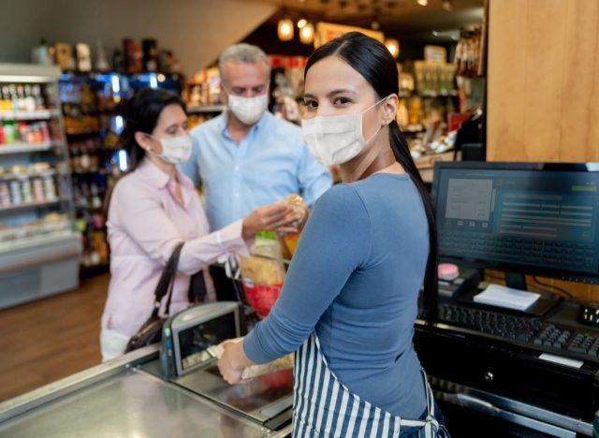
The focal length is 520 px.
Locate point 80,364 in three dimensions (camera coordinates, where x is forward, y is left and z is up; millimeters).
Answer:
(4137, 1725, -1149)

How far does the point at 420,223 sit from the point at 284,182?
153 centimetres

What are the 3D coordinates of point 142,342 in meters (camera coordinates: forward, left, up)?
(1.67, 0.50, -0.39)

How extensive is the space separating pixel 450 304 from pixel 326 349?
73 centimetres

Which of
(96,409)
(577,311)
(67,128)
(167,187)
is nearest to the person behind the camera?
(96,409)

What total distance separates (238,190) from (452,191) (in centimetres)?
109

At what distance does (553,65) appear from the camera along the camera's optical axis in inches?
74.2

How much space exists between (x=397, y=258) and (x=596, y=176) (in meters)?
0.91

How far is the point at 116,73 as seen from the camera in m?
6.87

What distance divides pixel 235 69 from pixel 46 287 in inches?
181

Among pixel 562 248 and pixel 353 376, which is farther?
pixel 562 248

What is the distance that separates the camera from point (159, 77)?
730 cm

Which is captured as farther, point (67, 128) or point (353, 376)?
point (67, 128)

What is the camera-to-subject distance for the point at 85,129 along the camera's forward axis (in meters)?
6.76

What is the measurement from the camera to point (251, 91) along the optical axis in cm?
241

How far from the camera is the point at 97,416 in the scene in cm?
133

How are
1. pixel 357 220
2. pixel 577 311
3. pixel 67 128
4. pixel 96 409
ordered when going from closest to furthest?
pixel 357 220
pixel 96 409
pixel 577 311
pixel 67 128

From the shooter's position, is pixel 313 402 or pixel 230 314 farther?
pixel 230 314

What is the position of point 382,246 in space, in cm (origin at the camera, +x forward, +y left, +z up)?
(98, -15, -5)

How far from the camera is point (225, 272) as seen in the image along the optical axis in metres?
1.98

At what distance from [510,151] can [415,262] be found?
120 cm

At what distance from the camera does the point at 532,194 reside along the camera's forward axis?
5.45 feet

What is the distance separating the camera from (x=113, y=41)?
7191 mm
